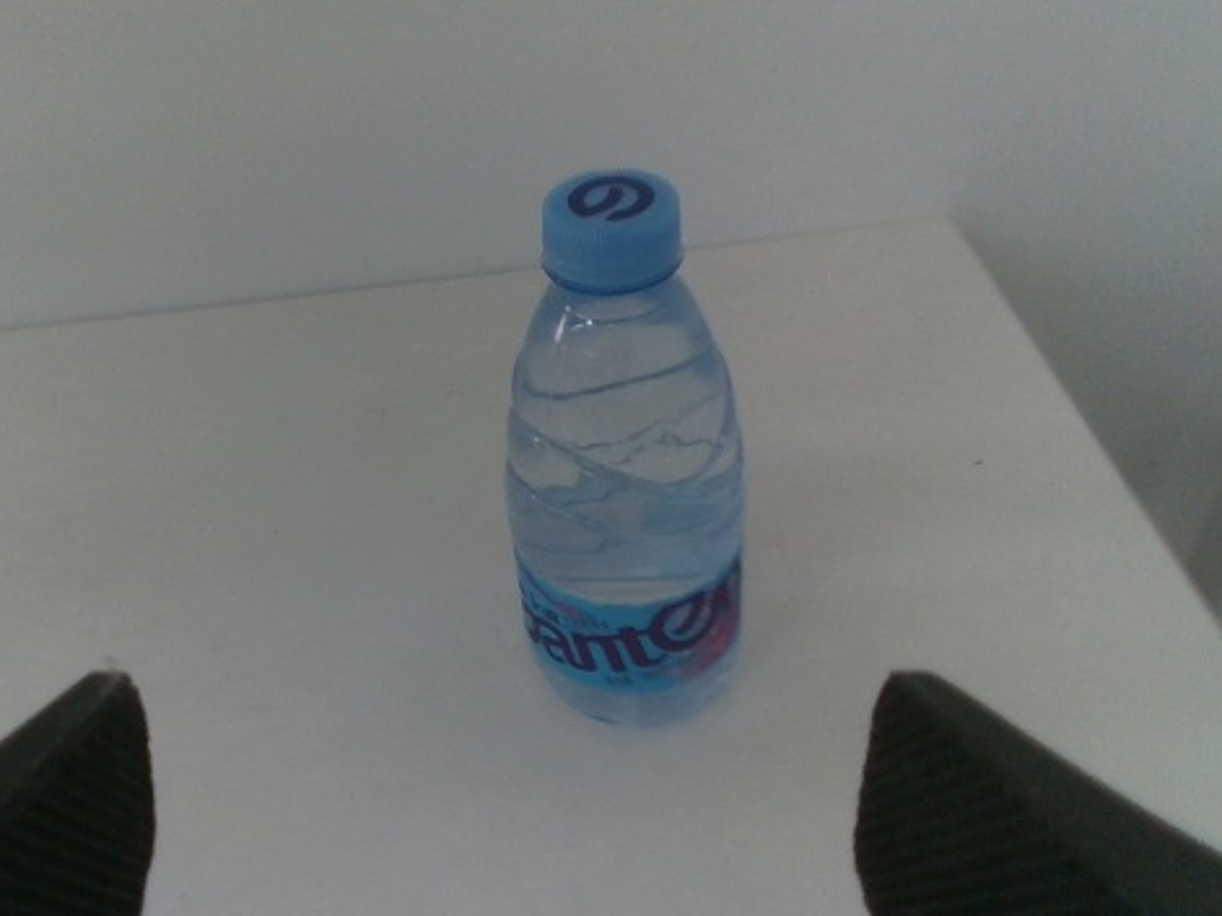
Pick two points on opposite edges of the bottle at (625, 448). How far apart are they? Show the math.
Real size ≈ 5.9 cm
Opposite edges: (509, 448), (740, 448)
Size in pixels = 740 − 509 = 231 px
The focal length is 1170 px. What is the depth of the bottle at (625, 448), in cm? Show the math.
Distance from the camera = focal length × real size ÷ size in pixels = 1170 × 5.9 ÷ 231 = 29.9 cm
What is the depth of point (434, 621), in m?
0.40
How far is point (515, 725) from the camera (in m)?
0.36
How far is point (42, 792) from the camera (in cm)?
9.1
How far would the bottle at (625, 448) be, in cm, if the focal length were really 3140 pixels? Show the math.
Distance from the camera = focal length × real size ÷ size in pixels = 3140 × 5.9 ÷ 231 = 80.2 cm
